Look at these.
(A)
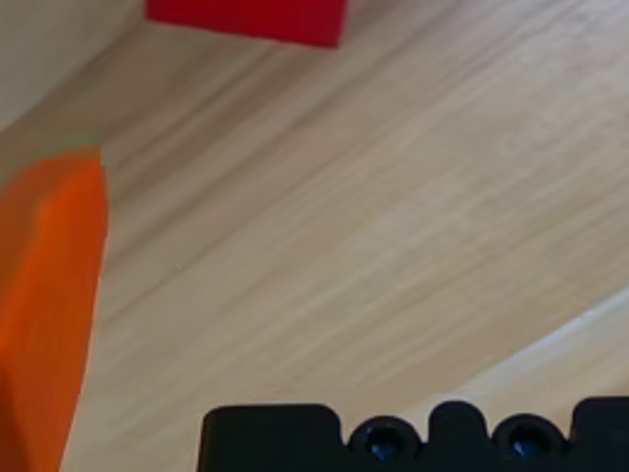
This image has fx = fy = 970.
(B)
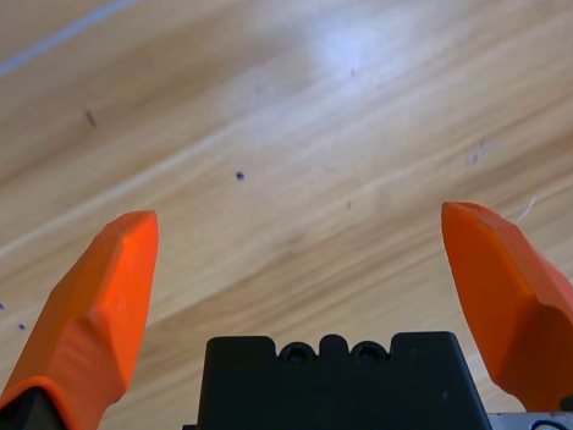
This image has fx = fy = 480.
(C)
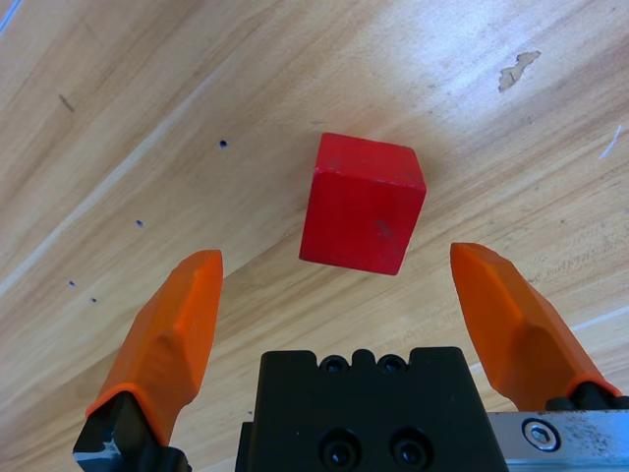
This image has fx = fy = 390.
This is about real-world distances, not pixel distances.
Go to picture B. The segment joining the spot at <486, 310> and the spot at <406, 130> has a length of 0.135 m.
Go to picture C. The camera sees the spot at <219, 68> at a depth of 0.155 m.
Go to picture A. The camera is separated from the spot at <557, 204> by 0.255 m.
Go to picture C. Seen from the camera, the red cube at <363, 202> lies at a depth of 0.137 m.
